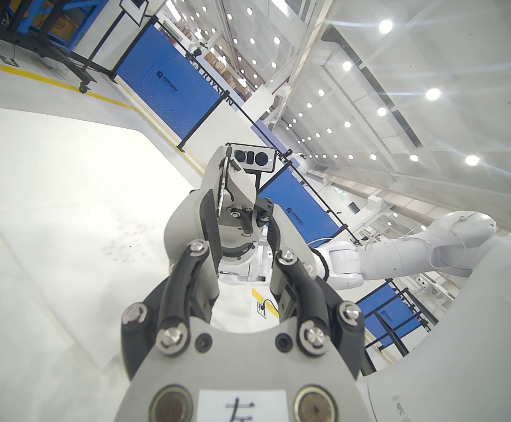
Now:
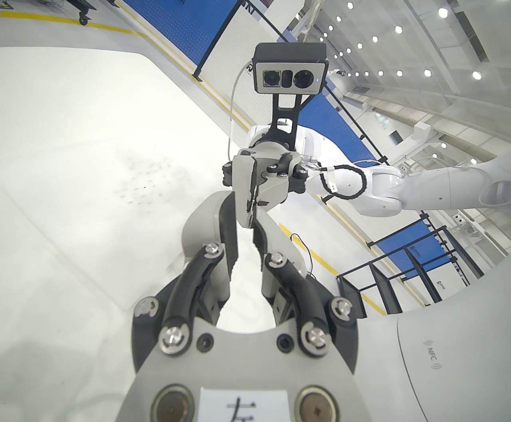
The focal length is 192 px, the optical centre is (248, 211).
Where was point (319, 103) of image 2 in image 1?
[286, 178]
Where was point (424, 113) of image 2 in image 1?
[375, 188]
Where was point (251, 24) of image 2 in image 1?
[231, 114]
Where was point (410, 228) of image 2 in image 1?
[377, 292]
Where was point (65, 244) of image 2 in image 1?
[50, 296]
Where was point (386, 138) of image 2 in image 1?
[345, 208]
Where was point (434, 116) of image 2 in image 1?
[383, 190]
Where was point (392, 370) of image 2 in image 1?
out of view
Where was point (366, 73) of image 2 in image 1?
[324, 156]
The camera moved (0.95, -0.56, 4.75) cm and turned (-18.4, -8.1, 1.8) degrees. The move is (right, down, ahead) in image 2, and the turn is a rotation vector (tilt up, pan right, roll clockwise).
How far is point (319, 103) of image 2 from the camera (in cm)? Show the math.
Match in image 1: (286, 178)
Lens distortion: small
With the camera's turn undone = (286, 178) rotated by (18.4, 8.1, -1.8) degrees = (320, 103)
Disparity in x = 320 - 319 = 1 px, too small to triangulate
Depth by eye: about 262.6 cm
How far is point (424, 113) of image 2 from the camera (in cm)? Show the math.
Match in image 1: (375, 188)
Lens distortion: too large to triangulate
Depth by eye: about 492.5 cm
